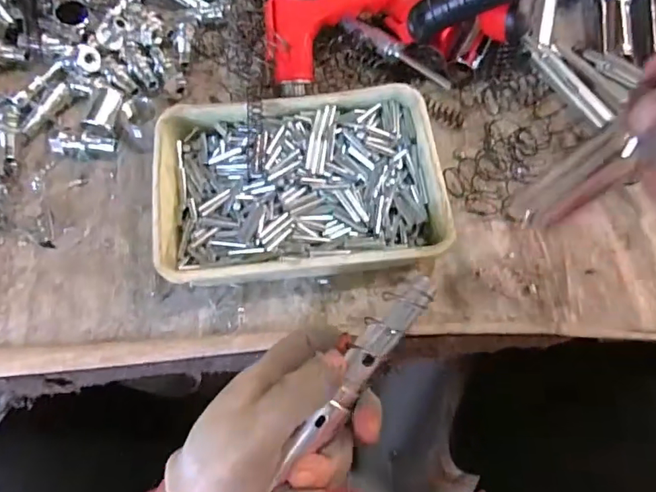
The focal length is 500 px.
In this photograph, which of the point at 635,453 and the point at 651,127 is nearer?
the point at 651,127

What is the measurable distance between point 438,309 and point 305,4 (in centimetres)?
25.8

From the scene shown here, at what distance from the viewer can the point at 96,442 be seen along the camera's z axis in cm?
52.6

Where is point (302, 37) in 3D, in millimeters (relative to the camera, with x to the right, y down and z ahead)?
(-21, -169, 388)

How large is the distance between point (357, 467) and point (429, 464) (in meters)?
0.13

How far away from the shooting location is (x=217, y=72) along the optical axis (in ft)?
1.39

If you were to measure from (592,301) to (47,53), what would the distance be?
0.48m

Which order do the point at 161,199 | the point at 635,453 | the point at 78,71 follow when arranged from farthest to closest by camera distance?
1. the point at 635,453
2. the point at 78,71
3. the point at 161,199

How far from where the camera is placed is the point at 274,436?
248mm

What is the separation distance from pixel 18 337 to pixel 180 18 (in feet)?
0.97

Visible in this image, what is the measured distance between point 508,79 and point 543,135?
57 mm

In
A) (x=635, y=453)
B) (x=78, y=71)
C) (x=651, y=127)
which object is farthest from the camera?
(x=635, y=453)

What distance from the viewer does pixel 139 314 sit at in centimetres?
34.7

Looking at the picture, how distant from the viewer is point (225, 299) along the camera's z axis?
0.35 metres

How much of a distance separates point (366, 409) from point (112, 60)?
35.1cm

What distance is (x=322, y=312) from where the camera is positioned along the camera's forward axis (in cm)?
35.0

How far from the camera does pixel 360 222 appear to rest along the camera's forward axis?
35.3 centimetres

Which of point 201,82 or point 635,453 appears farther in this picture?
point 635,453

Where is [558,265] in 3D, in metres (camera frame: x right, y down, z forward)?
(0.165, 0.013, 0.364)

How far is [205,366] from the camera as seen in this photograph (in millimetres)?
345

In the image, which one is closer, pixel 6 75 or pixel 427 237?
pixel 427 237

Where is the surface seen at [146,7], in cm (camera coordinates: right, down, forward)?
(-16.8, -22.0, 43.5)

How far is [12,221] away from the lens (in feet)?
1.22
